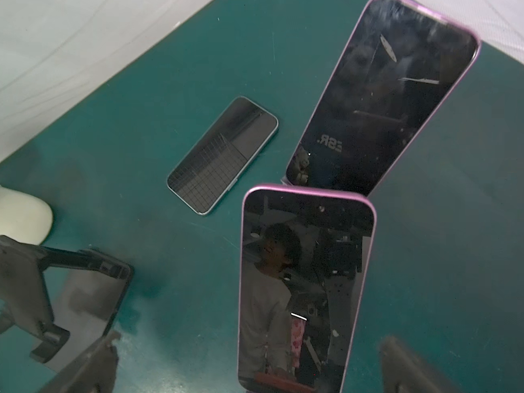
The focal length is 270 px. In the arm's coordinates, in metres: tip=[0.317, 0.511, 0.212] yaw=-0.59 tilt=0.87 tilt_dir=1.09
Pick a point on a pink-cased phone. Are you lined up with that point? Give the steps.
Pink-cased phone: pixel (420, 7)
Where the gripper would land if it went straight down: (264, 335)
Error right in the image ≈ 0.103 m
Error up in the image ≈ 0.169 m
Image right, in the arm's axes = (cos(yaw), sin(yaw)) = (cos(-0.59), sin(-0.59)) = (0.831, -0.556)
Image up, in the arm's axes = (-sin(yaw), cos(yaw)) = (0.556, 0.831)
Move = error right × image right + error up × image up = 0.103 × (0.831, -0.556) + 0.169 × (0.556, 0.831) = (0.180, 0.083) m
Target = tip + move = (0.317, 0.511) + (0.180, 0.083) = (0.497, 0.594) m
Distance to move = √(0.180² + 0.083²) = 0.198 m
Lined up (within 0.02 m)? 0.198 ≥ 0.02, so no
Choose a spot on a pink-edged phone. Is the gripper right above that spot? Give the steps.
Pink-edged phone: pixel (308, 230)
Where the gripper would land if it went straight down: (264, 335)
Error right in the image ≈ 0.029 m
Error up in the image ≈ 0.052 m
Image right, in the arm's axes = (cos(yaw), sin(yaw)) = (cos(-0.59), sin(-0.59)) = (0.831, -0.556)
Image up, in the arm's axes = (-sin(yaw), cos(yaw)) = (0.556, 0.831)
Move = error right × image right + error up × image up = 0.029 × (0.831, -0.556) + 0.052 × (0.556, 0.831) = (0.053, 0.027) m
Target = tip + move = (0.317, 0.511) + (0.053, 0.027) = (0.370, 0.538) m
Distance to move = √(0.053² + 0.027²) = 0.059 m
Lined up (within 0.02 m)? 0.059 ≥ 0.02, so no
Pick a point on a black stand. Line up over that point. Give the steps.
Black stand: pixel (13, 263)
Where the gripper would land if it went straight down: (264, 335)
Error right in the image ≈ -0.185 m
Error up in the image ≈ 0.047 m
Image right, in the arm's axes = (cos(yaw), sin(yaw)) = (cos(-0.59), sin(-0.59)) = (0.831, -0.556)
Image up, in the arm's axes = (-sin(yaw), cos(yaw)) = (0.556, 0.831)
Move = error right × image right + error up × image up = -0.185 × (0.831, -0.556) + 0.047 × (0.556, 0.831) = (-0.128, 0.142) m
Target = tip + move = (0.317, 0.511) + (-0.128, 0.142) = (0.189, 0.653) m
Distance to move = √((-0.128)² + 0.142²) = 0.191 m
Already lined up (within 0.02 m)? 0.191 ≥ 0.02, so no
